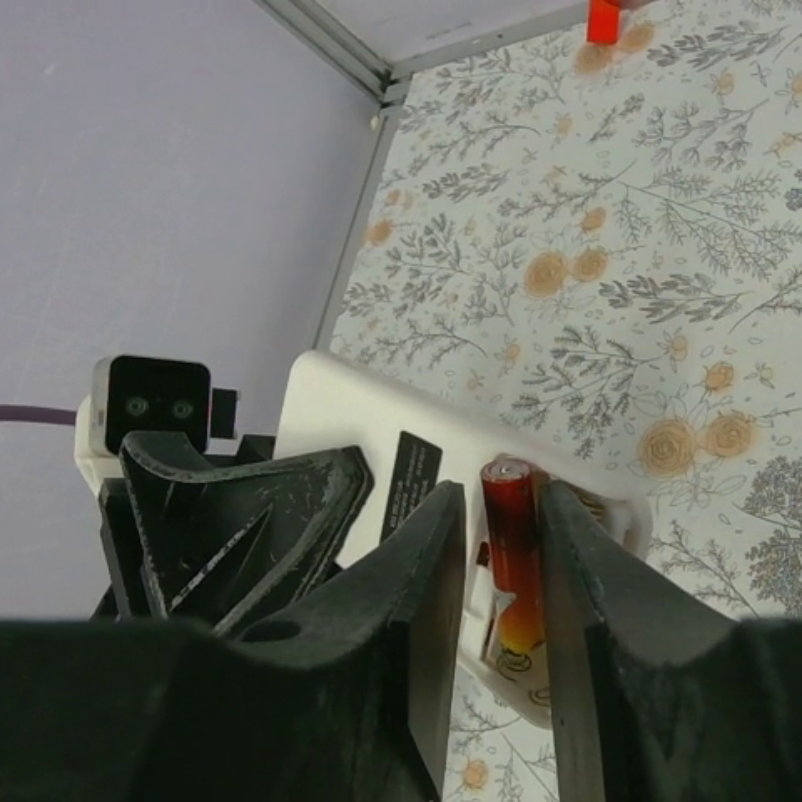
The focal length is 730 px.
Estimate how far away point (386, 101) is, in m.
0.801
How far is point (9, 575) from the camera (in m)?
0.605
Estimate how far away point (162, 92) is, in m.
0.662
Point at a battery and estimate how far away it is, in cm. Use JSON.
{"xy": [510, 505], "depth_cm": 13.9}
